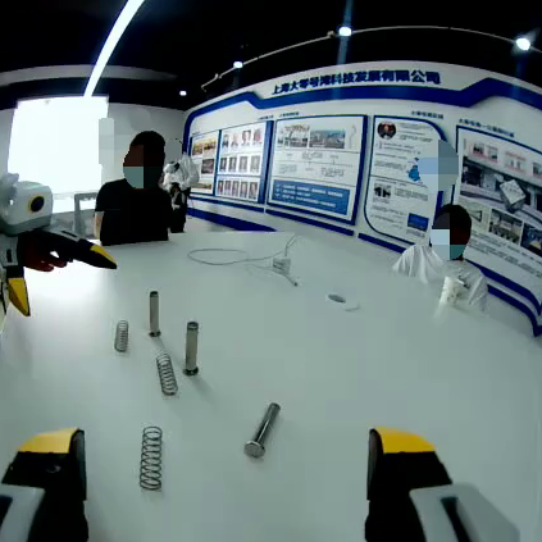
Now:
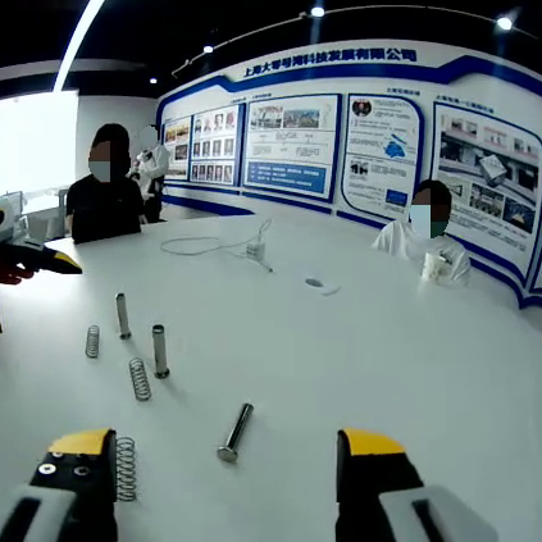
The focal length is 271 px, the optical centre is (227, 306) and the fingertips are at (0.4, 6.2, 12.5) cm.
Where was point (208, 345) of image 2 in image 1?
[235, 348]
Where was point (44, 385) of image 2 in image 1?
[68, 373]
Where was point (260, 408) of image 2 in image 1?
[285, 408]
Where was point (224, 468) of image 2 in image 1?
[250, 462]
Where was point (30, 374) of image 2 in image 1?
[53, 362]
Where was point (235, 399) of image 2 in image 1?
[261, 399]
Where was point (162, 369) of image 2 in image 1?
[191, 367]
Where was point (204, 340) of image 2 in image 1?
[231, 343]
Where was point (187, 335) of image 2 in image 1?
[215, 337]
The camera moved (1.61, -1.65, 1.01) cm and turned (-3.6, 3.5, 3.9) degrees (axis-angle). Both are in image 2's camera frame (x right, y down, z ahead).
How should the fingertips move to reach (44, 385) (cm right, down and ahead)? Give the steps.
In image 1: (68, 373)
Lens distortion: too large to triangulate
Depth: about 23.3 cm
Right of the camera: about -19.7 cm
Down from the camera: about 8.5 cm
Offset = (right, down, depth) - fingertips = (-19.7, 8.5, 23.3) - (0.4, 6.2, 12.5) = (-20.1, 2.3, 10.8) cm
Would closing now pinch that exact spot? no
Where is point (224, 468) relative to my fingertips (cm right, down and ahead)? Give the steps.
In image 1: (250, 462)
Lens distortion: too large to triangulate
Depth: about 18.3 cm
Right of the camera: about -0.2 cm
Down from the camera: about 12.6 cm
Offset = (right, down, depth) - fingertips = (-0.2, 12.6, 18.3) - (0.4, 6.2, 12.5) = (-0.6, 6.4, 5.8) cm
Would closing now pinch that exact spot? no
